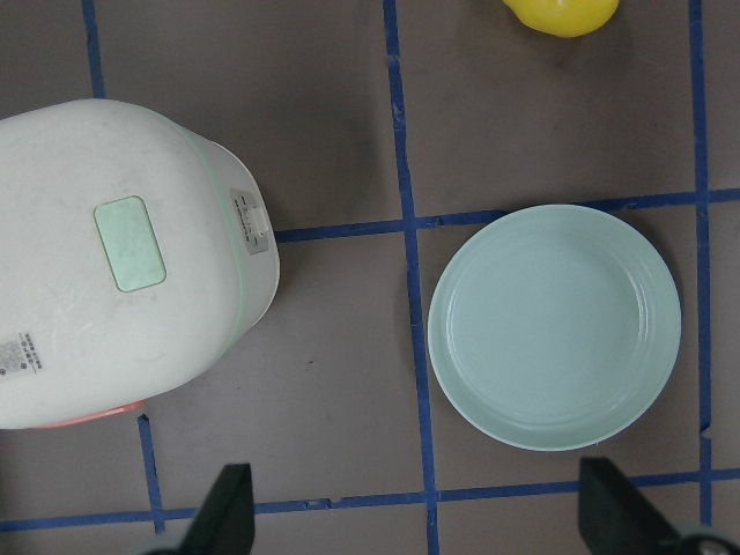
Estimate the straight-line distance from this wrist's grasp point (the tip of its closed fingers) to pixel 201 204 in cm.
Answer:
18.4

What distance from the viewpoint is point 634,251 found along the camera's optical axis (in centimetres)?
43.0

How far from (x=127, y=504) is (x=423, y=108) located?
43.8 cm

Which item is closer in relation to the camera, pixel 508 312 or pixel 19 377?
pixel 19 377

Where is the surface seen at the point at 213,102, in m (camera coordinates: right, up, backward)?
(-0.136, 0.142, -0.443)

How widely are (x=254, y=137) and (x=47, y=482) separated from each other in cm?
36.4

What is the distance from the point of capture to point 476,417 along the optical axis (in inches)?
17.59

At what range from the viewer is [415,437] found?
0.471 meters

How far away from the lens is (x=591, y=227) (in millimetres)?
428

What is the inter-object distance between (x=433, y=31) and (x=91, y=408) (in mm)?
364

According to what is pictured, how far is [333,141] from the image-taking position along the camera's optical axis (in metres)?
0.443

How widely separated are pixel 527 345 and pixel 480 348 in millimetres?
40

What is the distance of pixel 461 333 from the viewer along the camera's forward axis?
1.464ft

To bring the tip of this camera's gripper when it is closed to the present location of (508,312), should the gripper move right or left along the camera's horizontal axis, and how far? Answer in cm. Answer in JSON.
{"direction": "right", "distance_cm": 9.9}

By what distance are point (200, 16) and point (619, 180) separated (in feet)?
1.209

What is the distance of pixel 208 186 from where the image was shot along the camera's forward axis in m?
0.288

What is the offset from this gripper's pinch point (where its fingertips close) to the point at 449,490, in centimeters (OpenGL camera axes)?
(5.3, -13.3, -31.6)

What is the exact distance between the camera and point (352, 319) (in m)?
0.461

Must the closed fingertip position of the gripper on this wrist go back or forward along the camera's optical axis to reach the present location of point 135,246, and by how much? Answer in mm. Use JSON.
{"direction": "forward", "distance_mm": 109}

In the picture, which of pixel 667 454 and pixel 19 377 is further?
pixel 667 454

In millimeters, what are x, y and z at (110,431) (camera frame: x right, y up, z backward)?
(-238, -141, -476)

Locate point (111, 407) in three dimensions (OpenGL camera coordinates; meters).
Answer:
(-0.149, -0.075, -0.299)

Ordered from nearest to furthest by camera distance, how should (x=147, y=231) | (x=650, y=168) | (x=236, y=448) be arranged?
(x=147, y=231)
(x=650, y=168)
(x=236, y=448)

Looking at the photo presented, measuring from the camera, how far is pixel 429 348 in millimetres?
435

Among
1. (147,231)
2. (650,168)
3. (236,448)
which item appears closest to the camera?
(147,231)

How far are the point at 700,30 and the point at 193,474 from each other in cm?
56.9
